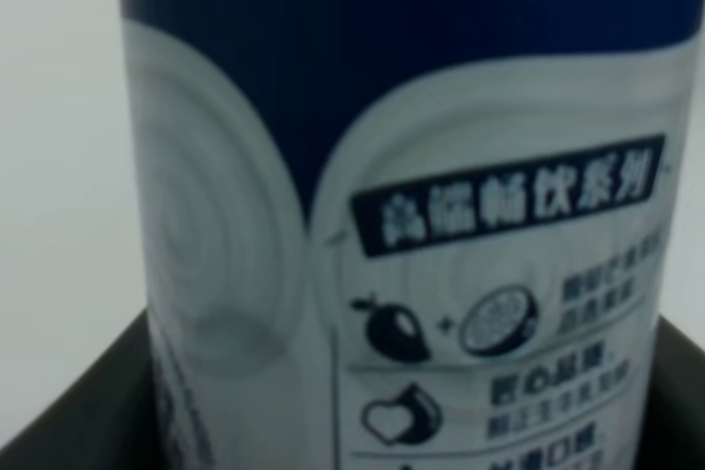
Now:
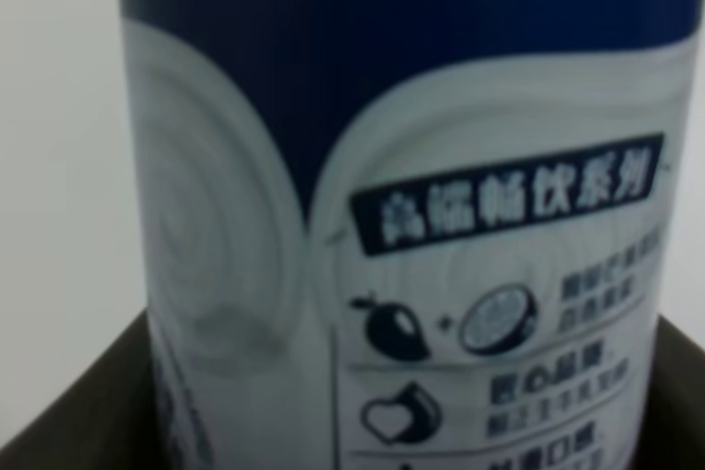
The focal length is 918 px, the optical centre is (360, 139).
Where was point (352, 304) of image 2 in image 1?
moved
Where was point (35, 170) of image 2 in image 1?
out of view
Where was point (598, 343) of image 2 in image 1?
moved
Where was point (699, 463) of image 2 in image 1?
on the gripper
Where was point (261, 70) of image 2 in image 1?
moved
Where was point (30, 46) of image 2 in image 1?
out of view
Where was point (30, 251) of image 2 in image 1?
out of view
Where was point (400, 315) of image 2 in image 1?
moved
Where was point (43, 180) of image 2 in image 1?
out of view
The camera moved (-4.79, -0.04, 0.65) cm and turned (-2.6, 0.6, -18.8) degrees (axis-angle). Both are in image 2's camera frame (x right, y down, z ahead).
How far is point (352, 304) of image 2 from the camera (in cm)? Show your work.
Match in image 1: it moved, so can't triangulate
Estimated depth: about 7.1 cm
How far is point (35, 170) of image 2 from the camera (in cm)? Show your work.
Match in image 1: out of view, so can't triangulate
Estimated depth: about 33.9 cm
